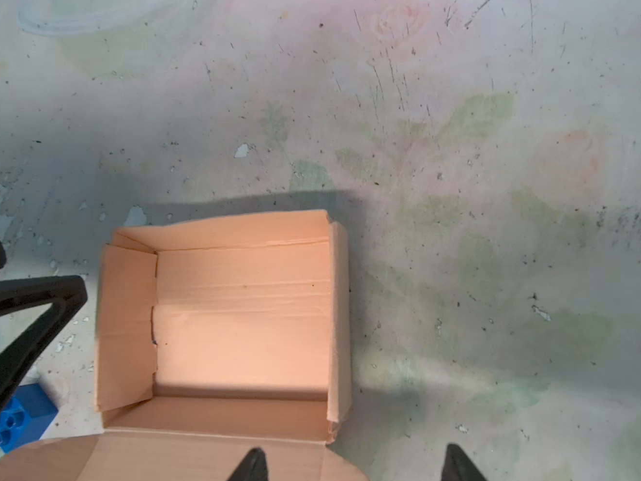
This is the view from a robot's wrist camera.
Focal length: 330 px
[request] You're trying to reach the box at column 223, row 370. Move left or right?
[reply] Left
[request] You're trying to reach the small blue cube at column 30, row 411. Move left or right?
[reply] Left
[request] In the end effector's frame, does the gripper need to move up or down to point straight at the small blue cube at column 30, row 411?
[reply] Down
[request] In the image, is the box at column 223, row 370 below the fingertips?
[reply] No
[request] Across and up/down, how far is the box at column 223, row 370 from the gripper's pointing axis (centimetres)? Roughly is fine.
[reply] 9 centimetres to the left / 7 centimetres down
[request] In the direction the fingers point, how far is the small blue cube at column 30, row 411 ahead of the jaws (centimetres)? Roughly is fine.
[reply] ~11 centimetres
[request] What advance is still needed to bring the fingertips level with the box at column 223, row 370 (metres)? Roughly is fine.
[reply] ~0.12 metres
